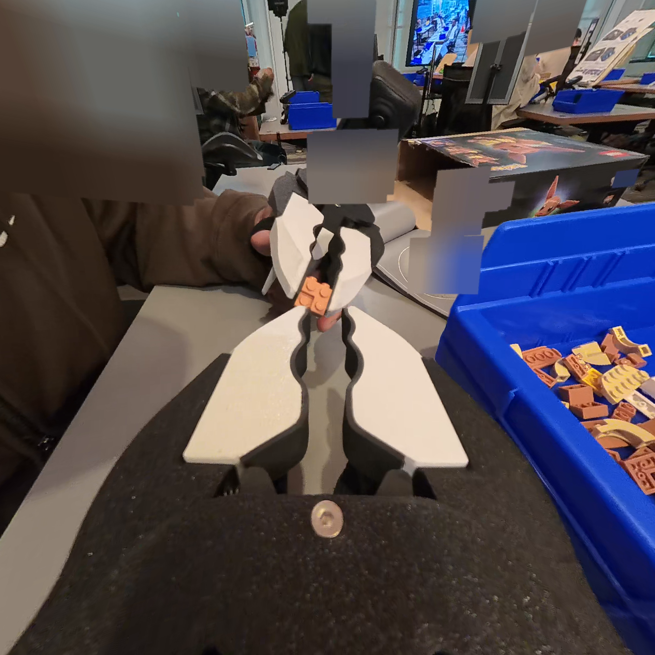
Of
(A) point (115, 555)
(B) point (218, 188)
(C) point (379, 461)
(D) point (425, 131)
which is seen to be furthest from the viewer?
(D) point (425, 131)

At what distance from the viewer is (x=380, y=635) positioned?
38mm

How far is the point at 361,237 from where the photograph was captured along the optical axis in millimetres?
208

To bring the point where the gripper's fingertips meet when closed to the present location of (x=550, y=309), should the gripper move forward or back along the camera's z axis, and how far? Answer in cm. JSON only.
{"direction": "forward", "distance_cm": 4.5}

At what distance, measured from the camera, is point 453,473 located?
0.203ft

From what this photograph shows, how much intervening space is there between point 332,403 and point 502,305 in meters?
0.14

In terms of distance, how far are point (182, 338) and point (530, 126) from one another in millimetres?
2813

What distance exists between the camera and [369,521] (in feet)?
0.16

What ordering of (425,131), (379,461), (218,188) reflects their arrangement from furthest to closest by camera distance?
(425,131)
(218,188)
(379,461)

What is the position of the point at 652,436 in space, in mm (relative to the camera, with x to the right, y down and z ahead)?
(177, 59, 149)

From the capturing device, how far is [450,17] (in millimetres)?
4215

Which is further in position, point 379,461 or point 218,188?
point 218,188

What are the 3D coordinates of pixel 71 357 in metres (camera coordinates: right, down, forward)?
(-0.216, 0.025, 0.232)

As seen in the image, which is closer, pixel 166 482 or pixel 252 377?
pixel 166 482

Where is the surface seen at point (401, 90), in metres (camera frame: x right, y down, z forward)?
(0.048, -0.154, 0.179)

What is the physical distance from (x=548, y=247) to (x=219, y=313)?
0.29m

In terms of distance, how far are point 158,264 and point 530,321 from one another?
0.38m

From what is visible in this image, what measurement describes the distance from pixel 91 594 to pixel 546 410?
15.9 cm

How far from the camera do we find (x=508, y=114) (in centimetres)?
186.8

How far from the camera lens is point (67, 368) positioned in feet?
0.75

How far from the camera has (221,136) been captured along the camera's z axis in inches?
20.85

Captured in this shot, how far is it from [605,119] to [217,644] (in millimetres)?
2646

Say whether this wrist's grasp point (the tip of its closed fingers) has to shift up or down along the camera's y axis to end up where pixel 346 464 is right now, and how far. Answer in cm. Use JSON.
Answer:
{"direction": "down", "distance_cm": 10.0}

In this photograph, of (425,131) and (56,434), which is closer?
(56,434)

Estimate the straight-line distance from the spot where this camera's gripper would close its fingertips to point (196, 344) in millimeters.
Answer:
181

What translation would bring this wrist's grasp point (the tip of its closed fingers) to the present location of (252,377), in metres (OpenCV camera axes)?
(-0.023, 0.024, -0.060)

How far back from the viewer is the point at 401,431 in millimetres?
70
